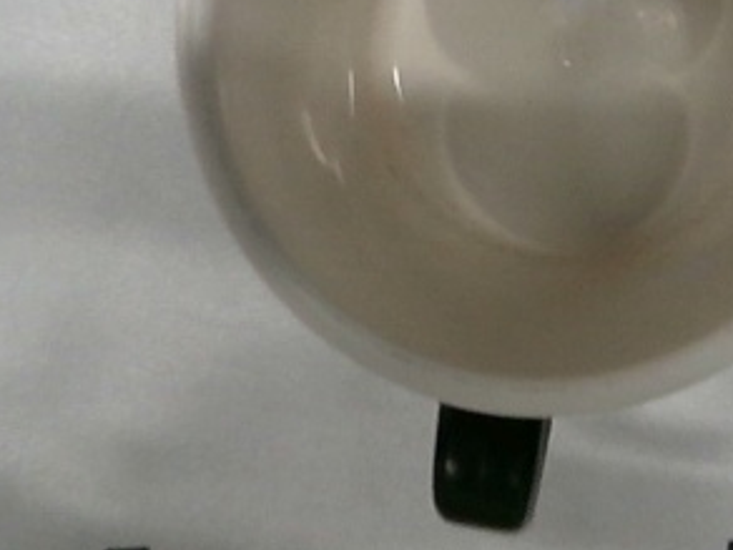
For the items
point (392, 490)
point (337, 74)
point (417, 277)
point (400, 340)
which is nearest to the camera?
point (400, 340)

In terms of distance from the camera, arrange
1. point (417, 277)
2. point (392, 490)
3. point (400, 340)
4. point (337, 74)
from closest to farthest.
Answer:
point (400, 340) < point (417, 277) < point (337, 74) < point (392, 490)

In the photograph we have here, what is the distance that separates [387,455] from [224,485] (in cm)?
3.9

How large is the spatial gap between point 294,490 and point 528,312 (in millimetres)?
85

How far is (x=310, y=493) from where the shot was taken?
22.7 cm

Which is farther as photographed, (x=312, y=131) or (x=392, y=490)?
(x=392, y=490)

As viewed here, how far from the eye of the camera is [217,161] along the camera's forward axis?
138 millimetres

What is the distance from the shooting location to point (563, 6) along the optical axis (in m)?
0.195

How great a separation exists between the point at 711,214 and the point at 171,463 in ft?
0.439

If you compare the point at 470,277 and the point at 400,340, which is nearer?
the point at 400,340

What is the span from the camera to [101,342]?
0.772ft

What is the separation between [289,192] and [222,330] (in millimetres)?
82

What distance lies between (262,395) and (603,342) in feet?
0.330

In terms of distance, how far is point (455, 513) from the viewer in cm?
17.3

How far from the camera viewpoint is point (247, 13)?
148 millimetres

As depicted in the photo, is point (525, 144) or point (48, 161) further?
point (48, 161)

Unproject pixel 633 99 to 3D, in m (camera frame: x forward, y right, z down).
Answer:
(0.194, 0.055, -0.036)

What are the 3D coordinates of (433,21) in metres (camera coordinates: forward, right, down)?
(0.203, 0.014, -0.054)

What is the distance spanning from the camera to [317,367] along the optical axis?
0.732 feet

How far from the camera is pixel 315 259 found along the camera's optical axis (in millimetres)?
142

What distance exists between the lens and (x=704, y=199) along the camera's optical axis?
191 mm

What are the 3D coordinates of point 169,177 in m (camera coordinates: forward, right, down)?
(0.225, -0.043, -0.022)

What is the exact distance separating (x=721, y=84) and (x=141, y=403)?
0.148 m
